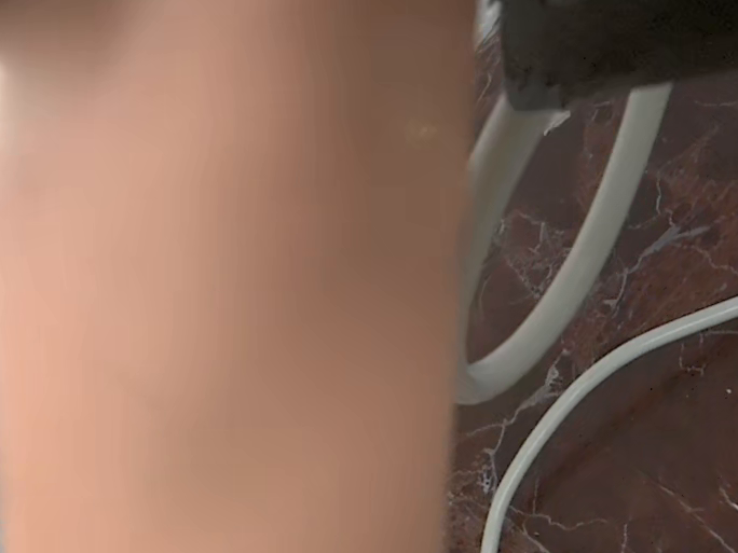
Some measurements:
From where this photo was taken, how far away is point <715, 21>?
A) 7 cm B) 3 cm C) 1 cm D) 2 cm
Answer:
A) 7 cm
What is the depth value of point <450, 375>?
A) 8 cm B) 3 cm C) 2 cm D) 5 cm
Answer:
D) 5 cm
Tell me the distance from the camera to point <612, 388>.
A) 17 cm B) 36 cm C) 77 cm D) 8 cm
Answer:
B) 36 cm
Range to point <665, 494>?
A) 14 cm B) 32 cm C) 50 cm D) 21 cm
Answer:
B) 32 cm
I want to know how far point <489, 509> is from the camera.
A) 53 cm B) 37 cm C) 76 cm
Answer:
B) 37 cm
From the camera, how far is point <683, 450>?
A) 9 cm B) 17 cm C) 5 cm D) 33 cm
Answer:
D) 33 cm
How much distance lies between point <450, 375> and point <612, 388>, point to point?
A) 33 cm B) 23 cm
Answer:
A) 33 cm
Depth estimate for point <675, 181>, please.
A) 103 cm B) 39 cm C) 168 cm D) 63 cm
Answer:
B) 39 cm
